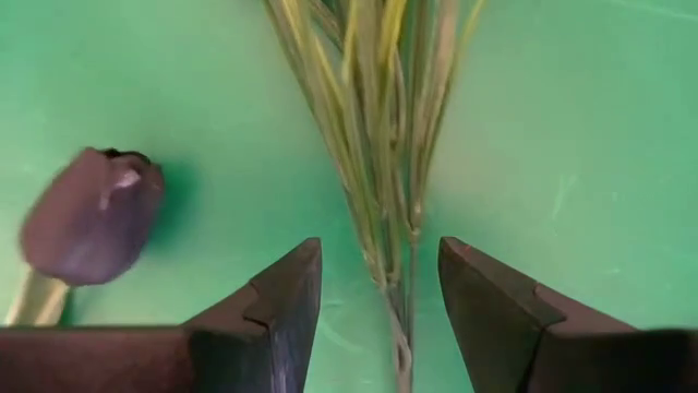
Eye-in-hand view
1. The stem near (x=37, y=307) sideways from the fingers: how far in millimeters?
124 millimeters left
2. What is the depth gap between the gripper fingertips and the stem near (x=37, y=307), along the approach direction only in millimeters?
roughly 10 millimeters
3. In the image, to point at the stem near (x=37, y=307), up or down for the end effector?
down
